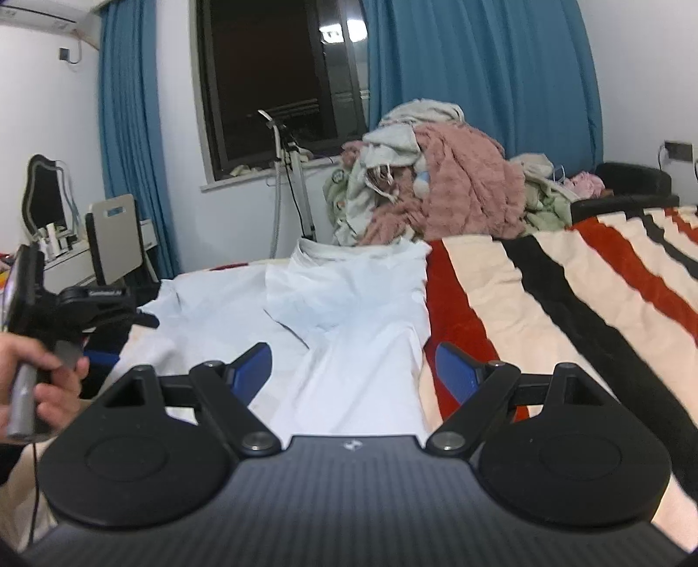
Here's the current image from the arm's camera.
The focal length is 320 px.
[request] Judging from the image, how far is the striped blanket located at column 567, row 297 from the surface at column 333, row 112?
[reply] 1.68 m
